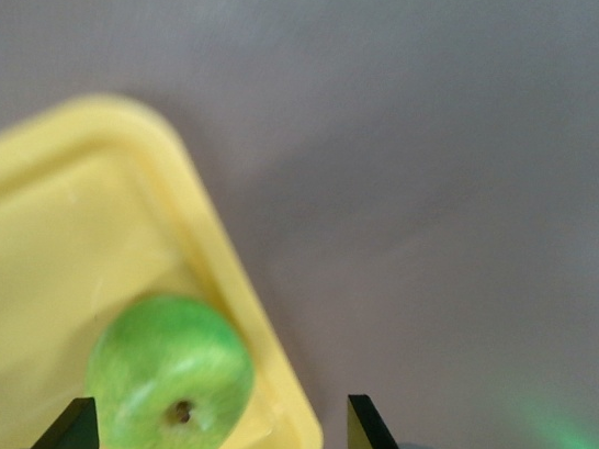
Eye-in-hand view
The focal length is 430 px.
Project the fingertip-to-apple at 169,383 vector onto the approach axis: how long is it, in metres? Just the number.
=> 0.015
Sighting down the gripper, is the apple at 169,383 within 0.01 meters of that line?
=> no
